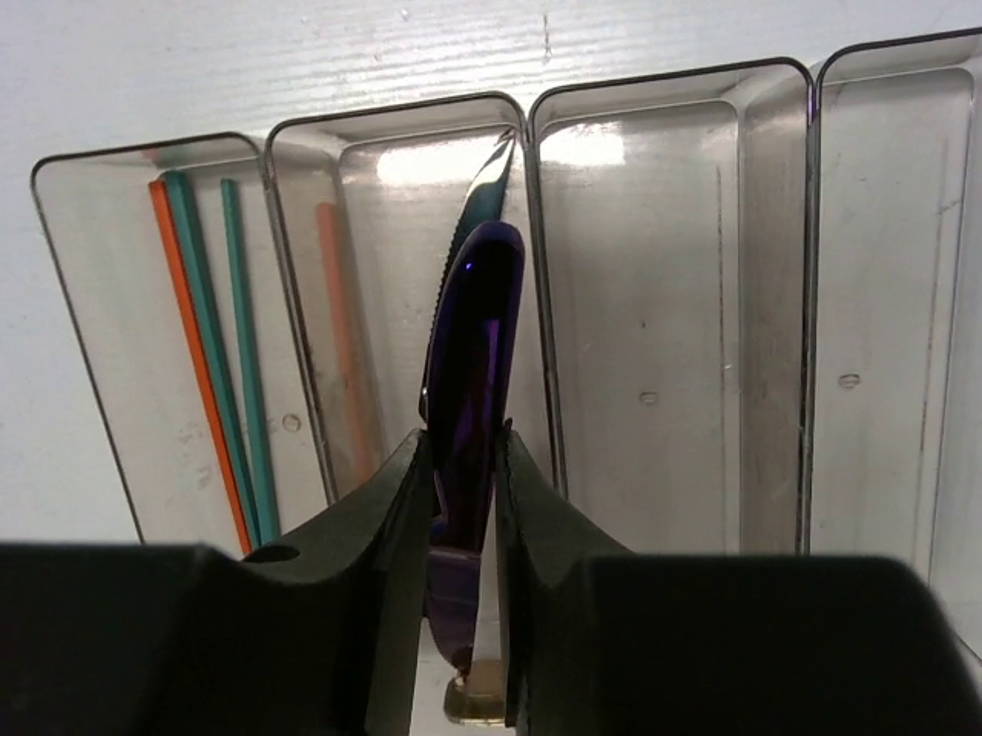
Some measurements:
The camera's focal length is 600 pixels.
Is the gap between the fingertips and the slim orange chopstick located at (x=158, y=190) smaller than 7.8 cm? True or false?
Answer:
false
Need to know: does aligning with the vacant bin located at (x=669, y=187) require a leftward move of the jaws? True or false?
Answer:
false
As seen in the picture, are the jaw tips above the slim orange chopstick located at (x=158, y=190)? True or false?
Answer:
false
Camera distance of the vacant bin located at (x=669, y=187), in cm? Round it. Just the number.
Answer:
23
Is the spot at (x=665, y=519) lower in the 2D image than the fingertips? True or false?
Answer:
true
